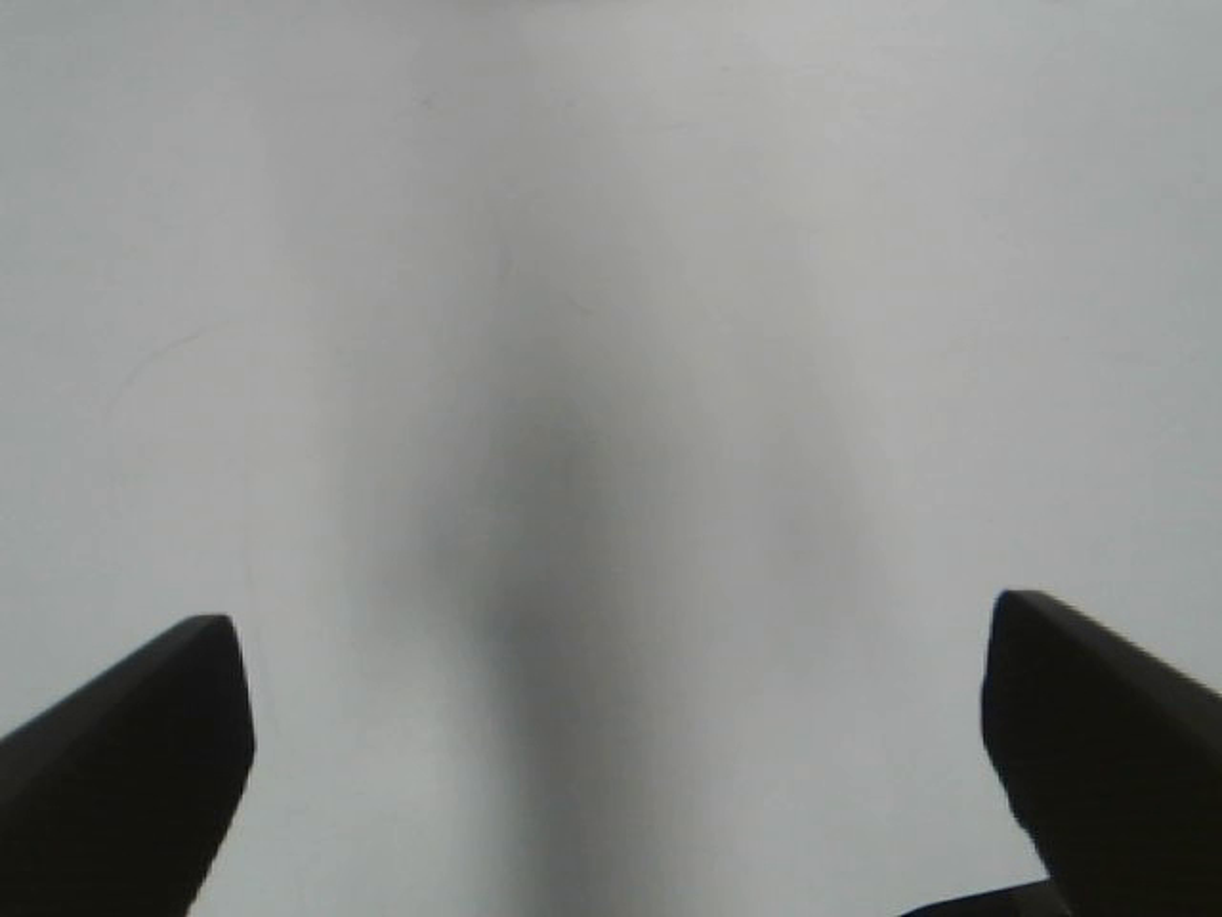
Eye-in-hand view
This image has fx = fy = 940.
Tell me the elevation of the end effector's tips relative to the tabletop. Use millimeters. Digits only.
171
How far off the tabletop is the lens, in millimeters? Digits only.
294
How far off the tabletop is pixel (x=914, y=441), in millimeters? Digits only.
0
